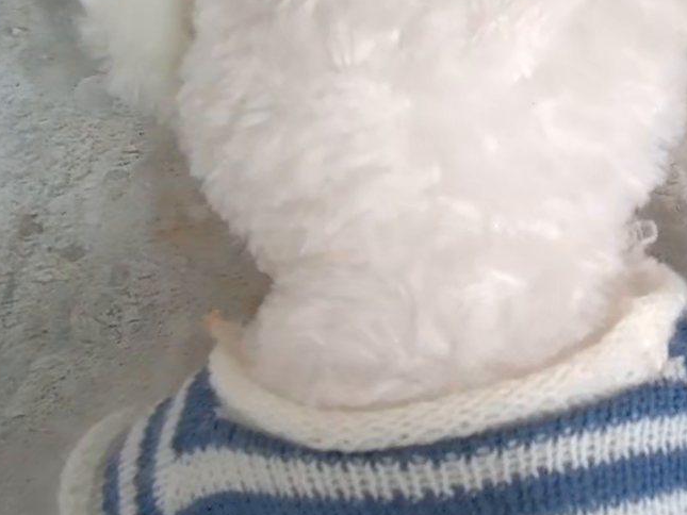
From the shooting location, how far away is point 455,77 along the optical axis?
0.440 feet

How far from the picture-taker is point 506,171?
134 millimetres

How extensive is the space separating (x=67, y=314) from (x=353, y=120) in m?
0.124

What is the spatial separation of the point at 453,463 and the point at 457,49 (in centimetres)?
7.1

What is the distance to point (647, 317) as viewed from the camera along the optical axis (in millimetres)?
130

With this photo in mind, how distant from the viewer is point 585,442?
0.403 ft

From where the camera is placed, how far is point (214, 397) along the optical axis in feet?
0.488

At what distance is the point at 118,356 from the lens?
226mm

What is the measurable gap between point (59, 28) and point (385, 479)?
0.173 m

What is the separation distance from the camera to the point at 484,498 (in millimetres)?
123

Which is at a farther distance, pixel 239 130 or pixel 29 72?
pixel 29 72

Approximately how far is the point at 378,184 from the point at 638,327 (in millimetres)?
56

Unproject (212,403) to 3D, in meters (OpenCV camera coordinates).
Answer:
(-0.023, 0.026, 0.149)

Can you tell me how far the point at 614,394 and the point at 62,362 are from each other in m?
0.159

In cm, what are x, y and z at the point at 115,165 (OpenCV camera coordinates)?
(-6.2, -2.5, 23.4)

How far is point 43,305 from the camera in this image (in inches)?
9.01

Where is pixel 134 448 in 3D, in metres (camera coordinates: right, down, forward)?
(-0.040, 0.037, 0.167)

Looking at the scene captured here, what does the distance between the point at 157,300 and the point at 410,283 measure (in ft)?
0.370

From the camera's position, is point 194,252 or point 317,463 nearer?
point 317,463

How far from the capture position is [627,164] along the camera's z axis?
0.455ft
